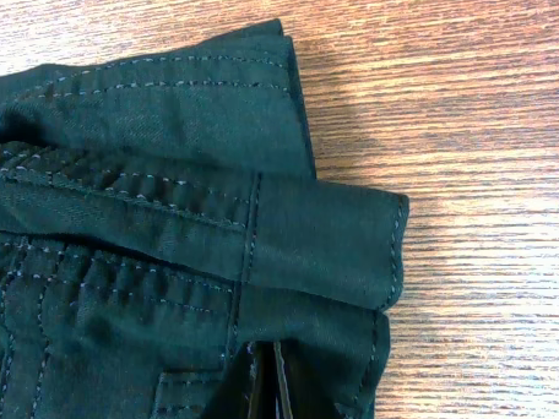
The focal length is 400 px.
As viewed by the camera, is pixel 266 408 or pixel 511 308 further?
pixel 511 308

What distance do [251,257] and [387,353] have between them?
0.040m

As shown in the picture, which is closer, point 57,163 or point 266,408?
point 266,408

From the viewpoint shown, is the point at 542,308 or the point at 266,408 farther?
the point at 542,308

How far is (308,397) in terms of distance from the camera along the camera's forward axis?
63mm

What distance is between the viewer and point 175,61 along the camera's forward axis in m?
0.094

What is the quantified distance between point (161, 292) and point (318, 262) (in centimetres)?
4.0

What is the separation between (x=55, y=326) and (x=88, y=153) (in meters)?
0.045

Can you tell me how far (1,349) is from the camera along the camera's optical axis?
4.06 inches

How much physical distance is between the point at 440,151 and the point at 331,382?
64 millimetres

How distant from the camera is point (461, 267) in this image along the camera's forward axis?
0.102 meters

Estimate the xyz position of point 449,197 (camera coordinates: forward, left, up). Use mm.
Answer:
(103, -44, 3)

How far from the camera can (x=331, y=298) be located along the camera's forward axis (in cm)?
9.4

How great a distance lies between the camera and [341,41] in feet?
0.353

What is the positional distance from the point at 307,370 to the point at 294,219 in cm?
3.3

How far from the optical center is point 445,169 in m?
0.103

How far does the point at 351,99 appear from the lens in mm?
107

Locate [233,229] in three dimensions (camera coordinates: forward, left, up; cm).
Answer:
(9.2, 1.1, -0.5)

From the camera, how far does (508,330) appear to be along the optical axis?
0.328ft

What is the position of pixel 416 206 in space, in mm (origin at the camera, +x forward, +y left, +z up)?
(104, -36, 1)

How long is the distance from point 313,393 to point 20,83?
0.117 meters
